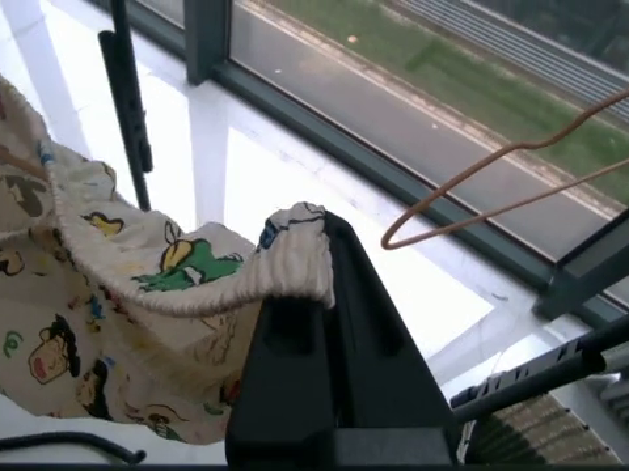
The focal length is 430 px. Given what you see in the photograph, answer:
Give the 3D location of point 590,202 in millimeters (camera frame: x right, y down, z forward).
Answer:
(741, -90, 1192)

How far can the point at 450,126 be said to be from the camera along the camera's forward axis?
1.278 m

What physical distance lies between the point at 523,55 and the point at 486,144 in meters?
0.262

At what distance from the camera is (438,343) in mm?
1217

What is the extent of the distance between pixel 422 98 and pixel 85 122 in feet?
3.594

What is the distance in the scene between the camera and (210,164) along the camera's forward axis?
1384 mm

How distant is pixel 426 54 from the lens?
3.886 ft

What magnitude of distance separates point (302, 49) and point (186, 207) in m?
0.647

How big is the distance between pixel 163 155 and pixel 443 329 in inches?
40.46

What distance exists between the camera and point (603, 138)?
1.077 metres

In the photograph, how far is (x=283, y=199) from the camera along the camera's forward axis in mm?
1365

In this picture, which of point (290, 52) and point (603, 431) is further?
point (290, 52)

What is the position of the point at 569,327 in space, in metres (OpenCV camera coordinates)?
(0.756, 0.275, 1.312)

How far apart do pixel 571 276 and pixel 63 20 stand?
2.024 metres

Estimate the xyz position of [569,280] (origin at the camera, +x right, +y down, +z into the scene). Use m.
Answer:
(0.724, 0.129, 1.258)

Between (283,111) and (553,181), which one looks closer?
(553,181)

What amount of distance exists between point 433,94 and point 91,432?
4.087ft

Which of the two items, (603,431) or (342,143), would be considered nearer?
(603,431)

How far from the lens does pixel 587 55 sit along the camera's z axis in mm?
990

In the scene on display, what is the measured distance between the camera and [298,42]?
1.387 meters

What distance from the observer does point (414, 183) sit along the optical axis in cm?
142.4
